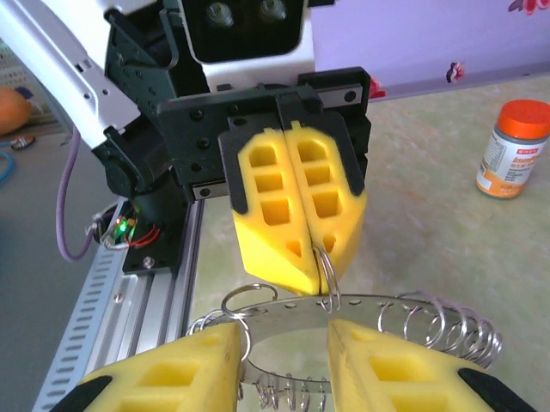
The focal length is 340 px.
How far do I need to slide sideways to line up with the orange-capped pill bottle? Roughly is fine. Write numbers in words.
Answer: twenty-five centimetres right
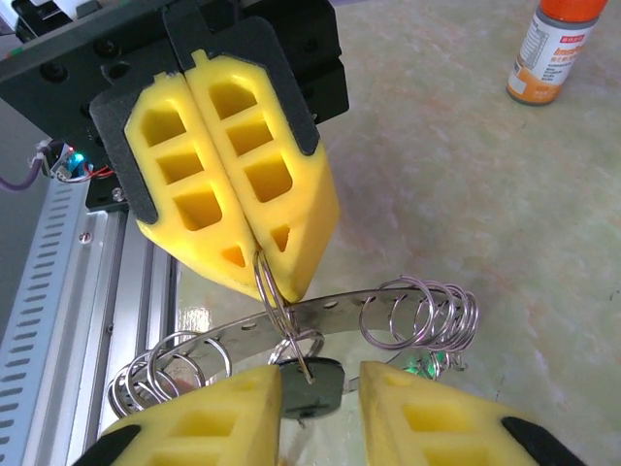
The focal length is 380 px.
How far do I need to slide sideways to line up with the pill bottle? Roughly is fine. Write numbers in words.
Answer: twenty-two centimetres right
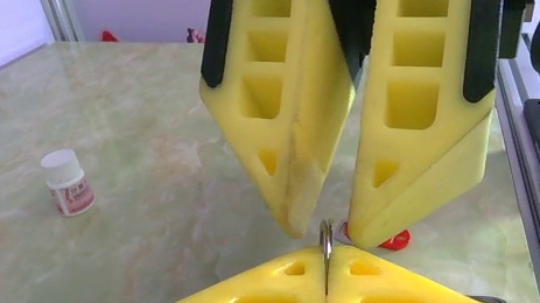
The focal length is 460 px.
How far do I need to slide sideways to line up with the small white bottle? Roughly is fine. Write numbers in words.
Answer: twenty-one centimetres left
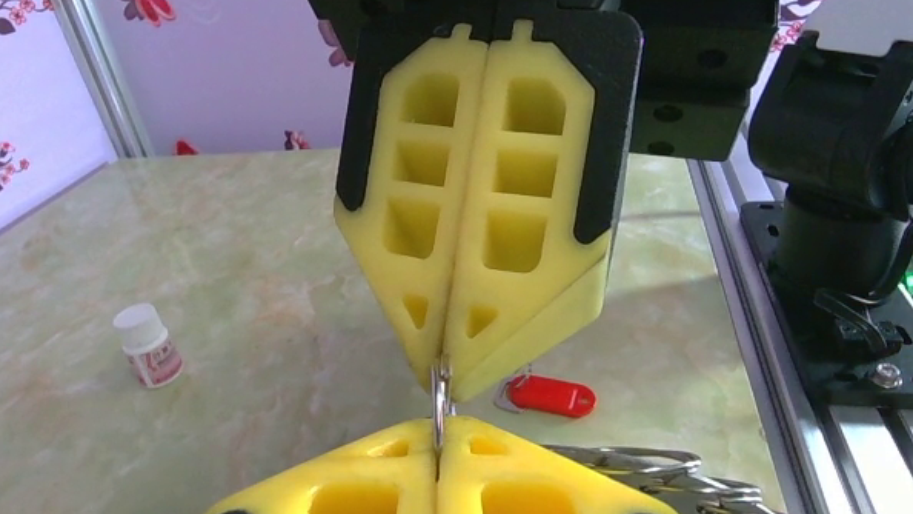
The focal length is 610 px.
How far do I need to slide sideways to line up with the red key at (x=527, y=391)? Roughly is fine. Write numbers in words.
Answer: five centimetres right
